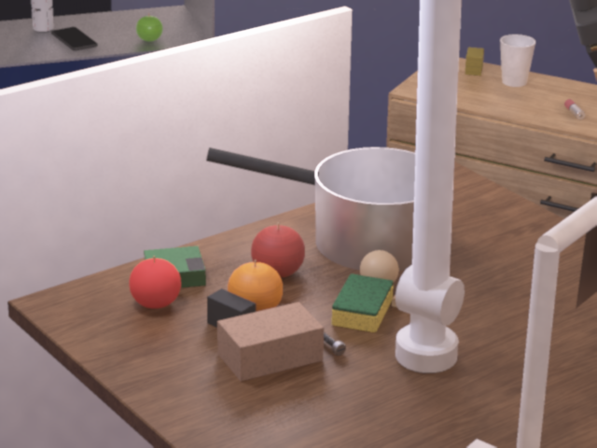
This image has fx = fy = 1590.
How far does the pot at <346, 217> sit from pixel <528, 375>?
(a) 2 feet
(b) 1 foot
(a) 2 feet
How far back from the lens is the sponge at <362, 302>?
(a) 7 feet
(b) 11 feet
(a) 7 feet
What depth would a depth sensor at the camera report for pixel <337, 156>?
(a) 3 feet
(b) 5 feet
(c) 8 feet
(c) 8 feet
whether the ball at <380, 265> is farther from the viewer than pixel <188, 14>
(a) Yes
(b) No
(b) No
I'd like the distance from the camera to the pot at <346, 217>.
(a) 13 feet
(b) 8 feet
(b) 8 feet
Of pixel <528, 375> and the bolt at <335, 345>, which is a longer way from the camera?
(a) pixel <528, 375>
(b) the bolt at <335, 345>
(b) the bolt at <335, 345>
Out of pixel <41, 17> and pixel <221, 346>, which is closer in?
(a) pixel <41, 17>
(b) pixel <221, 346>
(b) pixel <221, 346>
